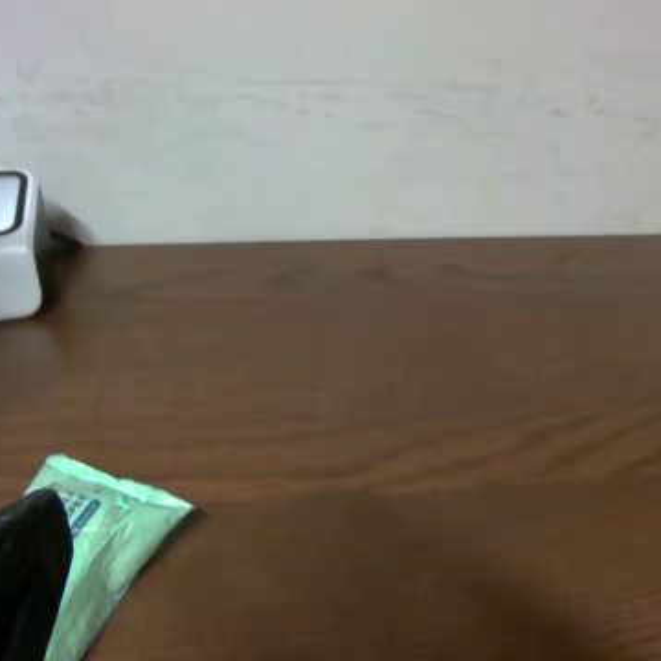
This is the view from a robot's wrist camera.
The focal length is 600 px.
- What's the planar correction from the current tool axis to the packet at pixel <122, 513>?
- left 111 millimetres, then down 118 millimetres
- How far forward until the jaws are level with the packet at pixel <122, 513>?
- about 139 millimetres
